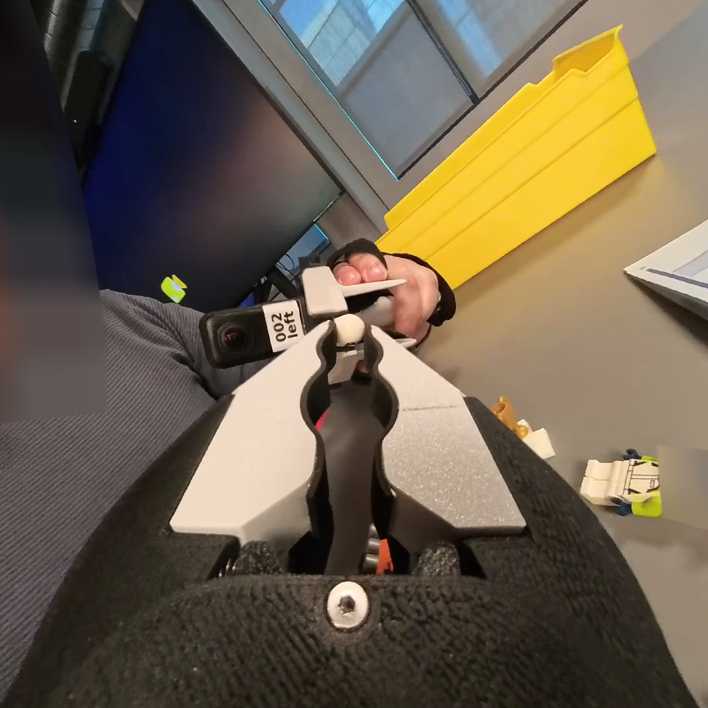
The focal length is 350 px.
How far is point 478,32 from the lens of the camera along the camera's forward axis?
2.28 metres

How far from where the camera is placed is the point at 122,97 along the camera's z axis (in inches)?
59.33

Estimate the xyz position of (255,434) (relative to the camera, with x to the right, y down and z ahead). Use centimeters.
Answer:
(-2.3, 1.9, 8.3)

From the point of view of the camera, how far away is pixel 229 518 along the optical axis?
0.07m

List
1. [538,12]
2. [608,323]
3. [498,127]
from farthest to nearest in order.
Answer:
1. [538,12]
2. [498,127]
3. [608,323]

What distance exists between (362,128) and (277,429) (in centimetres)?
313.3

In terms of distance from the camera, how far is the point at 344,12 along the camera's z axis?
238.1cm

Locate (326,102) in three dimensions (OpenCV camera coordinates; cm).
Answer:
(-20.8, -183.2, 263.7)

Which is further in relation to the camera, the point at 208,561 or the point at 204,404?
the point at 204,404

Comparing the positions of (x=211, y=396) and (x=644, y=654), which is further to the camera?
(x=211, y=396)

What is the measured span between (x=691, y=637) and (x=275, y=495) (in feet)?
0.40

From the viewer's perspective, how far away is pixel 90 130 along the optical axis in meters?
1.60

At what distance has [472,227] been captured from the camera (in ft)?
1.21

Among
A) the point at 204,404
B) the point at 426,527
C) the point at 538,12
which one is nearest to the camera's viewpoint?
the point at 426,527

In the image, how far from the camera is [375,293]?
0.22 metres

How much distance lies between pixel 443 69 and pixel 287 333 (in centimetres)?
290.4

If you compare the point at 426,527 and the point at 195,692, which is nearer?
the point at 195,692

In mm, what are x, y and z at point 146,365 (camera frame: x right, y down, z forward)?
(-211, 14, 357)

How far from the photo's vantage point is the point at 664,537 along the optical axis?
0.12m

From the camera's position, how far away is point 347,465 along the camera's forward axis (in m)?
0.30

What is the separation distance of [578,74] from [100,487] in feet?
1.63

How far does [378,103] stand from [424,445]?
311.3 cm

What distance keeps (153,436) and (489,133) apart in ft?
1.78
